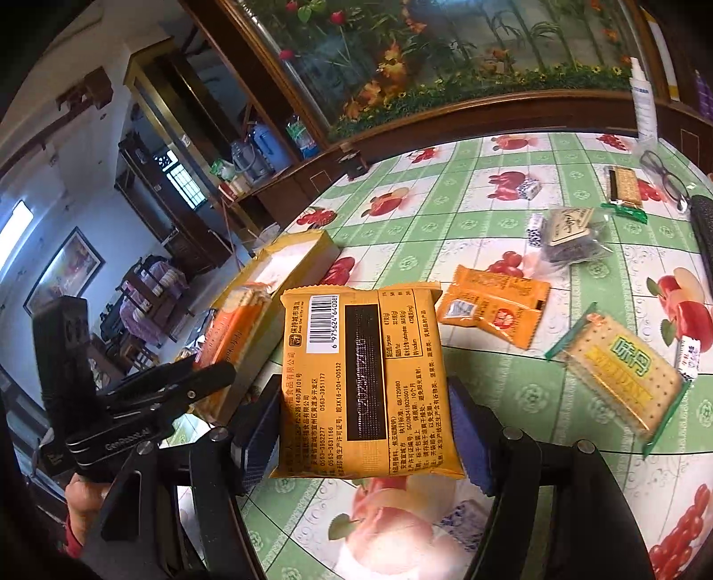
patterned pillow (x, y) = Patterned pillow not visible
yellow packet position in the image = column 361, row 379
orange sachet pixel = column 495, row 308
